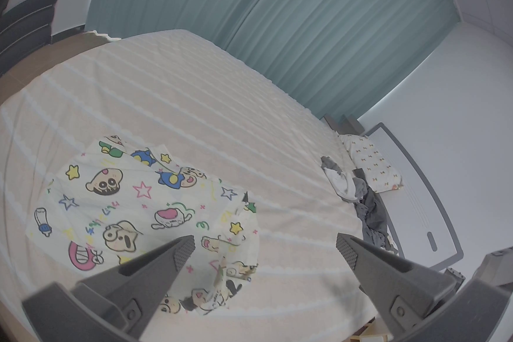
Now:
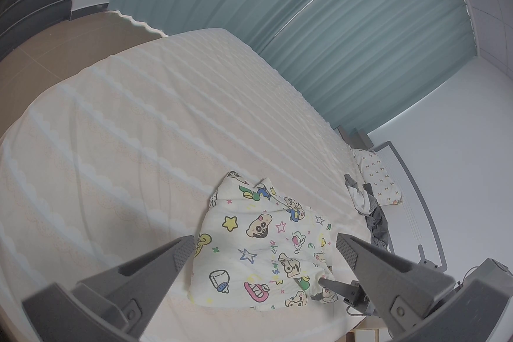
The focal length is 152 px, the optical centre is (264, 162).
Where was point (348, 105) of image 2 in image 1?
[329, 89]
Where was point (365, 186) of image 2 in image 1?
[356, 171]
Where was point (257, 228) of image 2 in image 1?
[101, 183]
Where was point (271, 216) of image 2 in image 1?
[122, 172]
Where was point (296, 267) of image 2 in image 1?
[125, 239]
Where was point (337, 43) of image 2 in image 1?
[304, 26]
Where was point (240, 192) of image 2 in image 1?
[99, 147]
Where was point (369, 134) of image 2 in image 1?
[359, 119]
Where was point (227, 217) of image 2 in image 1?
[71, 166]
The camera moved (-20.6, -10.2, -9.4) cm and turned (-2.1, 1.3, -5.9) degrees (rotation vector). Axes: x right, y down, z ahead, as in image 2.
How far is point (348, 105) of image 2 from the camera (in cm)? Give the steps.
Same point in image 1: (329, 89)
Lens distortion: too large to triangulate
Estimated depth ≈ 153.9 cm
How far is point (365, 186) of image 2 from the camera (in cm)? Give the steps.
Same point in image 1: (356, 171)
Lens distortion: too large to triangulate
Estimated depth ≈ 111.2 cm
